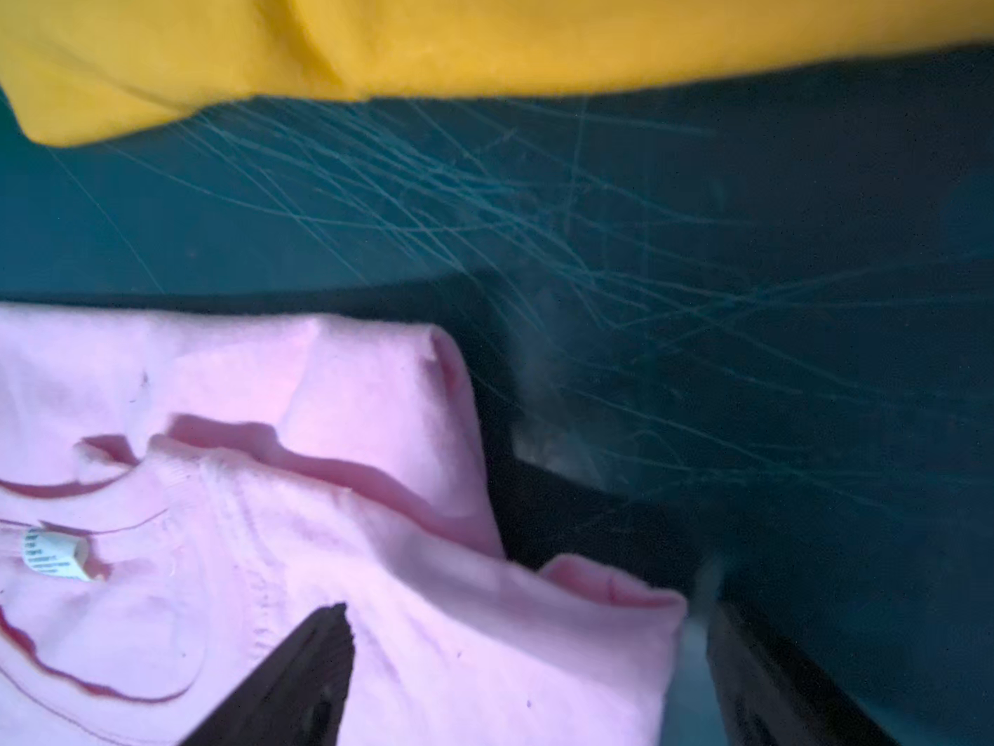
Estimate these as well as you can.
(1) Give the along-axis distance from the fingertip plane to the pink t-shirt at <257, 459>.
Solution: 33 mm
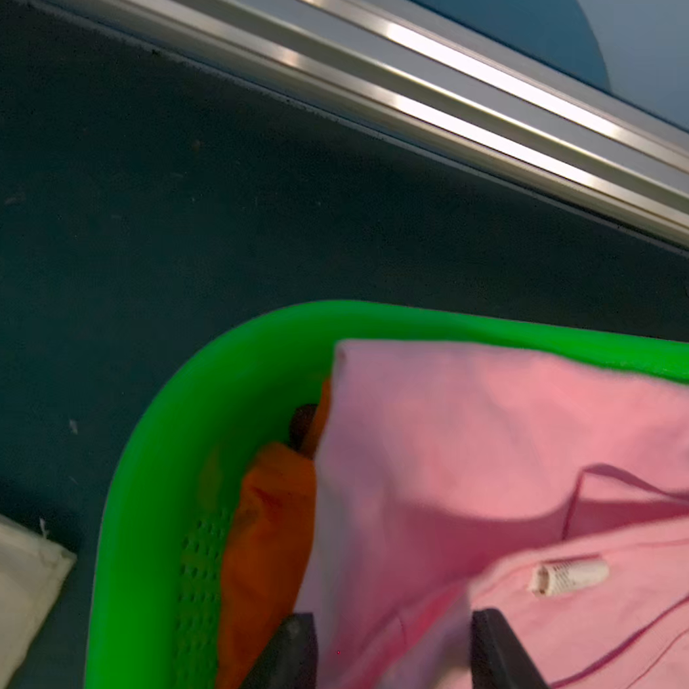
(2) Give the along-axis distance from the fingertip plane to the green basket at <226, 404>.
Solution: 62 mm
